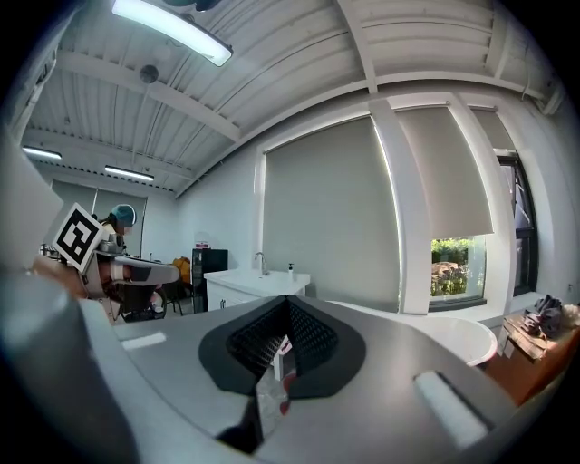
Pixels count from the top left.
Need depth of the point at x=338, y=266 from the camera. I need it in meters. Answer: 1.250 meters
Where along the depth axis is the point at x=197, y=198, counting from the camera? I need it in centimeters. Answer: 291.2 centimeters
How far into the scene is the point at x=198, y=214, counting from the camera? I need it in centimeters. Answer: 273.0 centimeters
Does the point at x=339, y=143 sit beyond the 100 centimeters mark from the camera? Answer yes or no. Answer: yes
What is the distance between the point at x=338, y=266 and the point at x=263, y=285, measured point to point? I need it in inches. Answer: 28.3 inches
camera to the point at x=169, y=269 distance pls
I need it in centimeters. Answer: 16.0 centimeters
